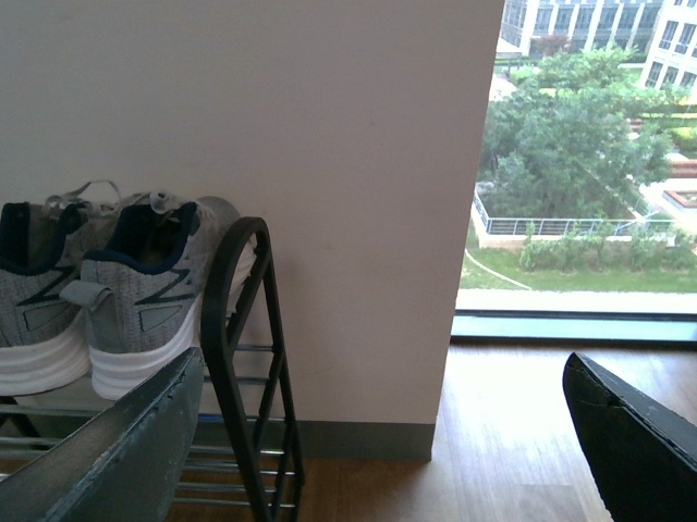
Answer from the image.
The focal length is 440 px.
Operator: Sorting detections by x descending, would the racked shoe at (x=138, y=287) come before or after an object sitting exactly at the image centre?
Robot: After.
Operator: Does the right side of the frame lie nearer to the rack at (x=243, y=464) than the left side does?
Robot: No.
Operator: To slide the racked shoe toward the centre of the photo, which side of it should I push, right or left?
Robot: Left.
